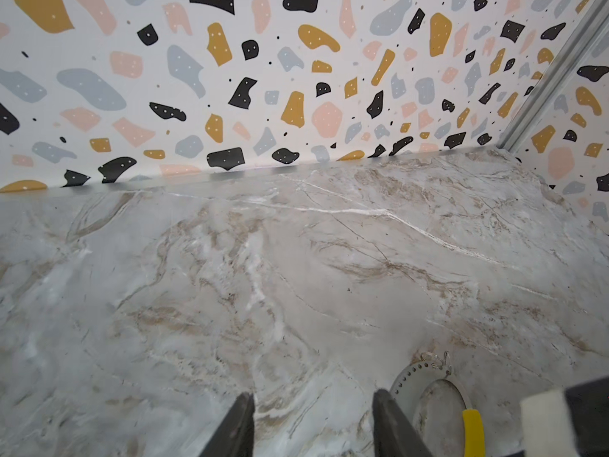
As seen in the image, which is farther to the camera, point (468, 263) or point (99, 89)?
point (468, 263)

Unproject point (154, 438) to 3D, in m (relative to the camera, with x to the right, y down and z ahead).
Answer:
(-0.121, 0.158, 0.222)

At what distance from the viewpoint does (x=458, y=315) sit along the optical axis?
34.4cm

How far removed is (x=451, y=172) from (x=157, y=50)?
0.514 metres

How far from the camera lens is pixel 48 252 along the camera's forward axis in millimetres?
315

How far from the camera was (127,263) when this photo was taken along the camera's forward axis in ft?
1.050

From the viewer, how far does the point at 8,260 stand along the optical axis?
0.991ft

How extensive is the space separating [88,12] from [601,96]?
82.5cm

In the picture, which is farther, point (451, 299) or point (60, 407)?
point (451, 299)

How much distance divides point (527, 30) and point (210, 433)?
73.9cm

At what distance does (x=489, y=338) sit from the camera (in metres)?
0.329

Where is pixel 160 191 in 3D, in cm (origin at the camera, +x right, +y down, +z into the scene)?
(-19.8, -4.6, 40.1)

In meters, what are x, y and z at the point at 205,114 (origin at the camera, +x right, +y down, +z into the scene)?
(-0.138, -0.146, 0.409)

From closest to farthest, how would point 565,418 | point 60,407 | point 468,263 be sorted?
1. point 565,418
2. point 60,407
3. point 468,263

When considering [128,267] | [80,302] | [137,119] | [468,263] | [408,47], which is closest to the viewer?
[80,302]

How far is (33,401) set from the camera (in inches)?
8.91

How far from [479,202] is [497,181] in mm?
96

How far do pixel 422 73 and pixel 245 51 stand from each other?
30.3 cm

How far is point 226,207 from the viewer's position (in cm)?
39.9

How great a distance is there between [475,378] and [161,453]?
1.017 feet

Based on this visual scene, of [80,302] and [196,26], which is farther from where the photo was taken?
[196,26]

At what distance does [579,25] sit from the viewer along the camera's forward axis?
0.548 m

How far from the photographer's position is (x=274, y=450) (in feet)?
0.747
